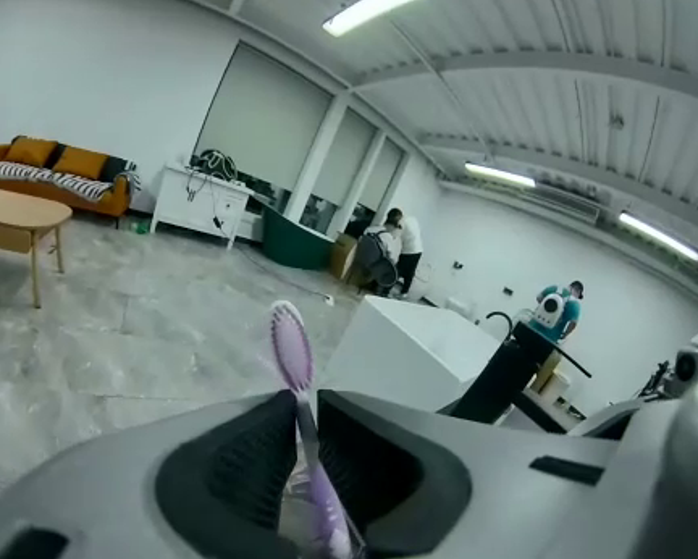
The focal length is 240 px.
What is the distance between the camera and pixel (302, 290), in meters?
around 2.716 m
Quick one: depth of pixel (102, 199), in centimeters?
around 151.3 cm
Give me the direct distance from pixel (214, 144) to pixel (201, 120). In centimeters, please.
around 35.4 cm
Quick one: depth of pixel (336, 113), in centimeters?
around 329.5 cm
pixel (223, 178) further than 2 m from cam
yep
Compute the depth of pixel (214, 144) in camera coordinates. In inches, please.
around 101.0 in
